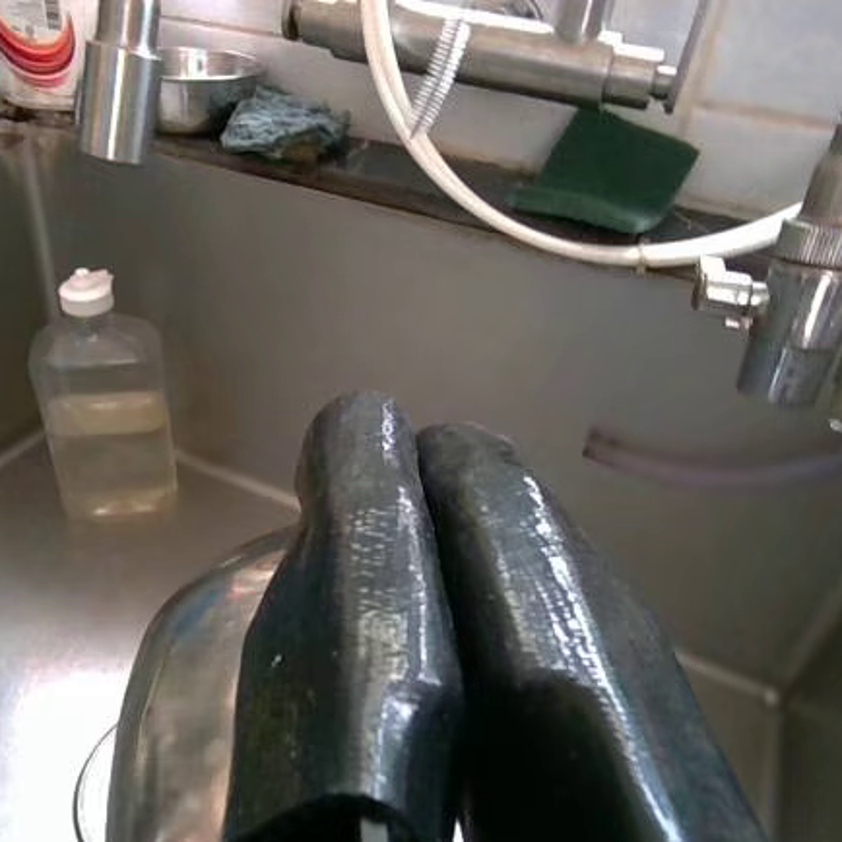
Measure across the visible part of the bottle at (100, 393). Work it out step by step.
Actual size ≈ 7.7 cm
Edges: (39, 401), (161, 386)
Size in the image = √((161 - 39)² + (401 - 386)²) = 123 px
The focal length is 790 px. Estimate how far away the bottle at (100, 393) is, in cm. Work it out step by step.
Distance = focal length · actual size / size in the image = 790 · 7.7 / 123 = 49.5 cm
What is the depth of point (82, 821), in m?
0.363
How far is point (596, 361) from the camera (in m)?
0.375
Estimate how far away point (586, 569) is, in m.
0.064
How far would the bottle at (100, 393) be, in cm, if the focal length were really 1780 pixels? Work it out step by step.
Distance = focal length · actual size / size in the image = 1780 · 7.7 / 123 = 111.4 cm
